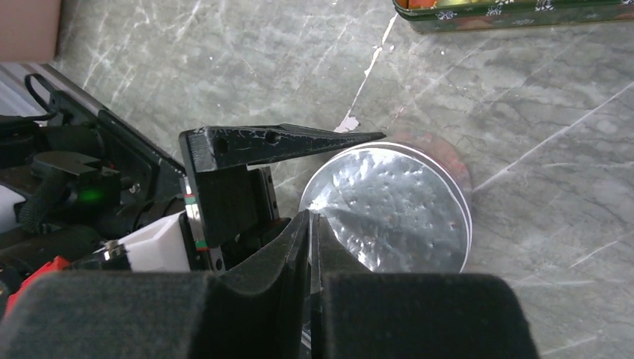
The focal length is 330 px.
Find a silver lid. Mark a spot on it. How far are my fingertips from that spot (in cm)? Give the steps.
Where the fingertips would meet: pixel (310, 218), depth ≈ 14.9 cm
Silver lid: pixel (388, 197), depth ≈ 15.3 cm
Ahead = object depth - fingertip depth = 15.3 - 14.9 = 0.4 cm
Right of the fingertips ≈ 3.7 cm
Down from the fingertips ≈ -0.9 cm
Distance = √(ahead² + right² + down²) = √(0.4² + 3.7² + (-0.9)²) = 3.8 cm
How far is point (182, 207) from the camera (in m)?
0.205
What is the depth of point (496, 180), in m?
0.226
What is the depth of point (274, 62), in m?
0.283
